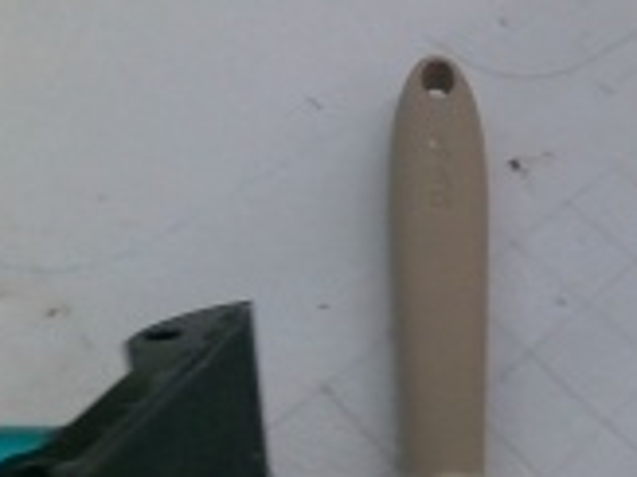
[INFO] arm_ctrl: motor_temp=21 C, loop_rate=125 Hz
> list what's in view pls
A handle-shaped item with a hole in its end, a dark gripper part, a bit of something teal and a pale marked surface.
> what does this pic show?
A wrist-camera view of a tan handle with a hole near its rounded end, lying on a scuffed whitish surface with faint lines, with a dark gripper part at the lower left.
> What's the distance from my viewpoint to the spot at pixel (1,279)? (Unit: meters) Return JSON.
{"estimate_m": 0.209}
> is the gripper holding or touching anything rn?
No, the dark gripper part at the lower left doesn't appear to be holding or touching anything.
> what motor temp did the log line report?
The log reports a motor temp of 21 C.
